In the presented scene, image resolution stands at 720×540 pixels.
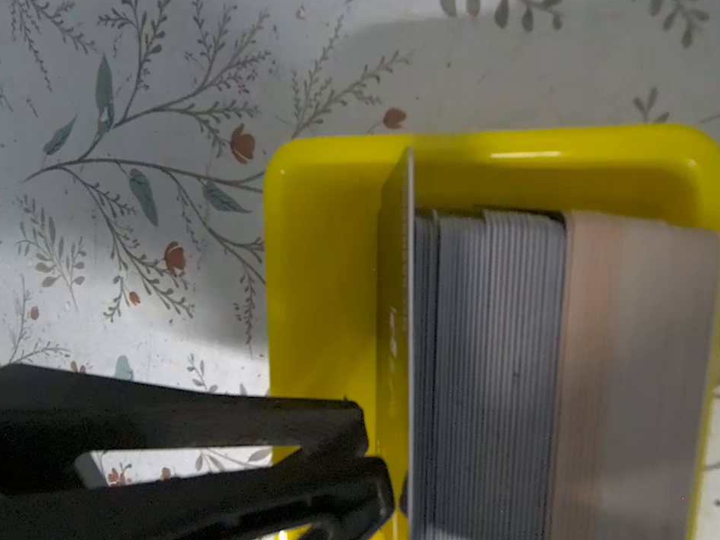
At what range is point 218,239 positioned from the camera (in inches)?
7.50

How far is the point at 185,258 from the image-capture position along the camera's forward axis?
201 mm

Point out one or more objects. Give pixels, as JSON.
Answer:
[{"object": "yellow tray", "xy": [322, 260]}]

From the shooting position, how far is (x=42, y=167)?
0.798ft

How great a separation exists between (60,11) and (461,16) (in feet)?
0.564

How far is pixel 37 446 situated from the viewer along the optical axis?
0.350 feet

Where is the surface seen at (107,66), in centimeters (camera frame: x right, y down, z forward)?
(-9.5, -7.2, 21.2)

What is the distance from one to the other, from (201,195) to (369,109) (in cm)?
7.4

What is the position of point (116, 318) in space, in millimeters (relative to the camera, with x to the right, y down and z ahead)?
(-101, 20, 228)

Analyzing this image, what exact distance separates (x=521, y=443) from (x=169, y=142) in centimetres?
16.5

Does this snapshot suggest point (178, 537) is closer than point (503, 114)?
Yes

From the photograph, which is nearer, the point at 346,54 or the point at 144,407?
the point at 144,407

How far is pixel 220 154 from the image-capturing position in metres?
0.185

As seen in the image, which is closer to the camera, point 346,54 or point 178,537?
point 178,537

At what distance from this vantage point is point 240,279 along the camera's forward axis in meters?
0.187

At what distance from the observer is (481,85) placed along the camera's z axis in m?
0.134

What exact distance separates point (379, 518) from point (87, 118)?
193mm

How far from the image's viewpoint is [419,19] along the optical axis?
0.463 feet
